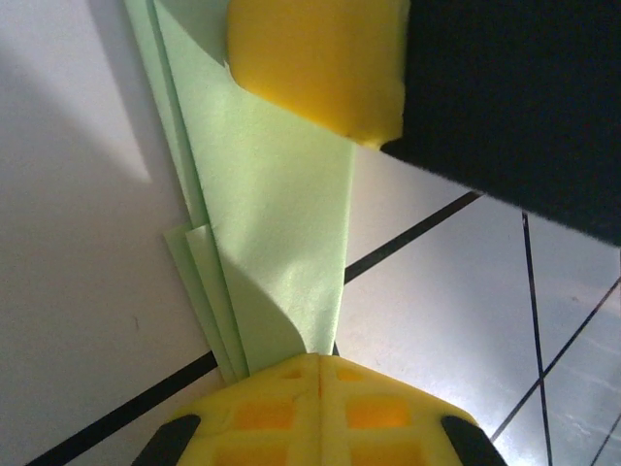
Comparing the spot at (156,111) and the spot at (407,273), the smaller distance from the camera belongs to the spot at (156,111).
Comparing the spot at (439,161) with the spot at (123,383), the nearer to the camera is the spot at (439,161).
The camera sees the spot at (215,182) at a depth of 2.9 in.
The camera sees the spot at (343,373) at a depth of 3.2 in.
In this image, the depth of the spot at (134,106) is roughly 2.6 in.
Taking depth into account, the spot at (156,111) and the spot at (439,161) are 1.9 in apart.
